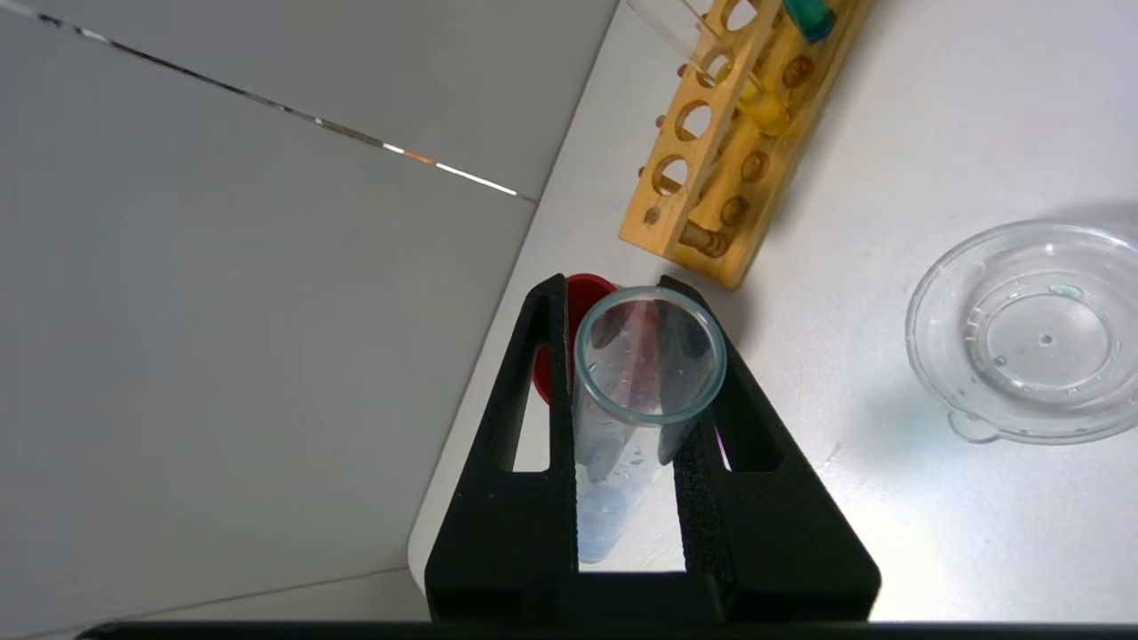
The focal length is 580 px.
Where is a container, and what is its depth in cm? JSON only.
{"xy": [916, 355], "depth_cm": 27.4}
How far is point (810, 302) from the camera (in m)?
0.33
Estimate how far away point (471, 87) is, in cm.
43.2
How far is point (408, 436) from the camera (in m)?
0.54
